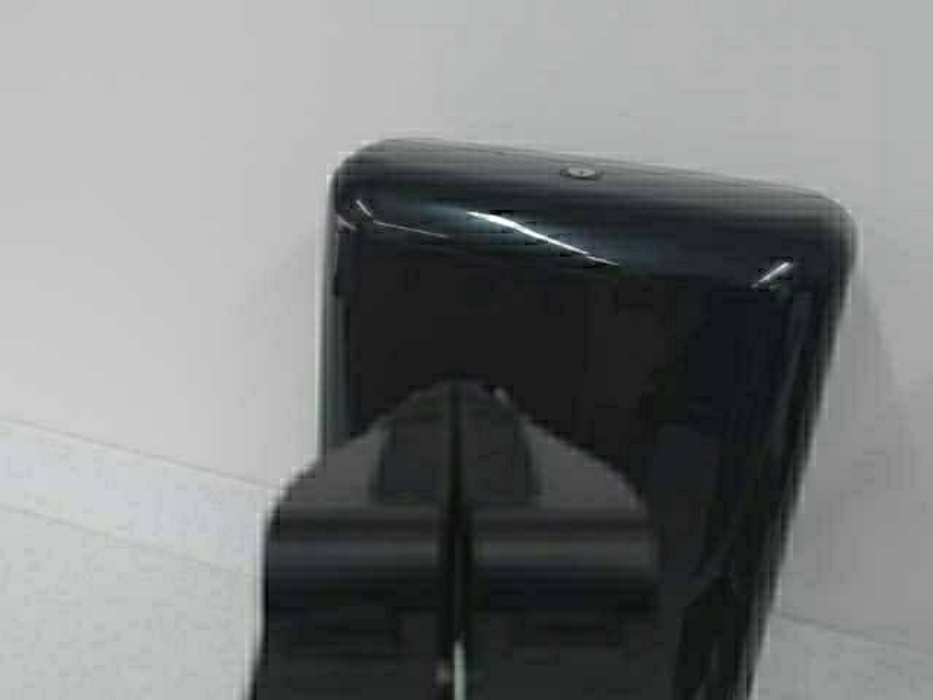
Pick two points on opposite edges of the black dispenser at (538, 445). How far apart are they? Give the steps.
True span ≈ 29.3 cm
Opposite edges: (320, 413), (801, 484)
Span in the image = √((801 - 320)² + (484 - 413)²) = 486 px
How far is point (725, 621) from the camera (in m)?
0.578
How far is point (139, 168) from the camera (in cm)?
78.5
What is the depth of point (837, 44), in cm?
59.9
